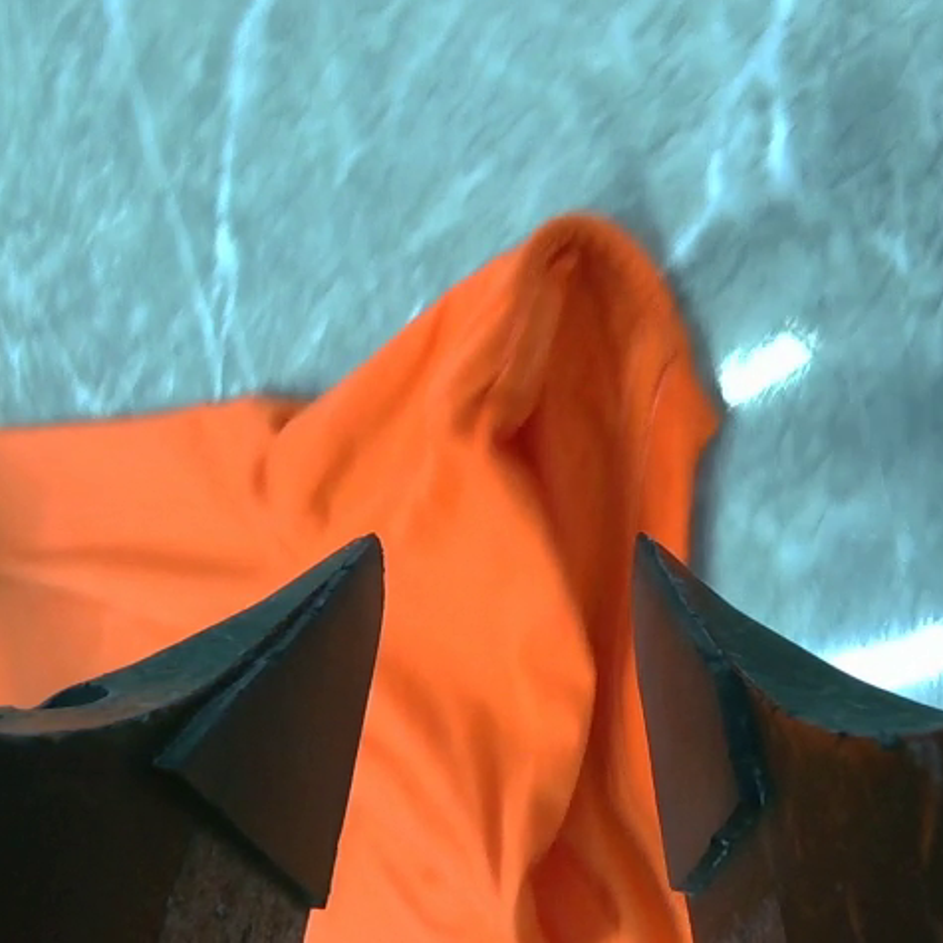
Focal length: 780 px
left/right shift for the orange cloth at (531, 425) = right by 5 mm
